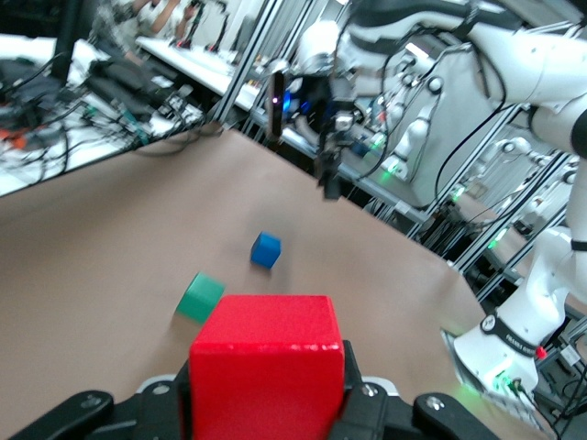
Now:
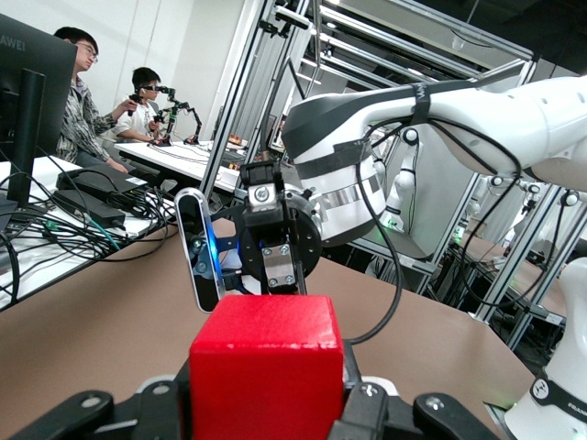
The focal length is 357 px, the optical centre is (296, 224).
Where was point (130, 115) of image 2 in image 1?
[153, 7]
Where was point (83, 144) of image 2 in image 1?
[102, 32]
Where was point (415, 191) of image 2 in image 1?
[425, 142]
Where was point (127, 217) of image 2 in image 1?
[154, 116]
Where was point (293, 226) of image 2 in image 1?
moved
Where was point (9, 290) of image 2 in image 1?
[58, 162]
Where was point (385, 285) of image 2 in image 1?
[379, 224]
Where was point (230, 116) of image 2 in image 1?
[263, 31]
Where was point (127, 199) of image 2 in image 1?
[154, 98]
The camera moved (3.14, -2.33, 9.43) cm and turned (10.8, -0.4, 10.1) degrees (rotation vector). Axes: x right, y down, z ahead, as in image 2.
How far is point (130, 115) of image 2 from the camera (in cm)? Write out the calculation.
Match in image 1: (153, 7)
Lens distortion: small
Corrected for the turn = (153, 7) rotated by (-10.8, 0.4, -10.1) degrees = (140, 116)
Parallax in x = 140 - 130 = 10 px
Pixels from centre = 140 - 296 = -156 px
Depth = (focal length * move right - pixels from centre * move ahead) / parallax = (357 * 3.14 - (-156) * 9.43) / 10 = (1120.98 - (-1471.08)) / 10 = 2592.06 / 10 = 259.2 cm
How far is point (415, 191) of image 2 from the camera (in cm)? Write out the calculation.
Match in image 1: (425, 142)
Lens distortion: small
Corrected for the turn = (425, 142) rotated by (-10.8, 0.4, -10.1) degrees = (414, 189)
Parallax in y = 189 - 191 = -2 px, too small to triangulate
Estimated depth ~ 265.6 cm
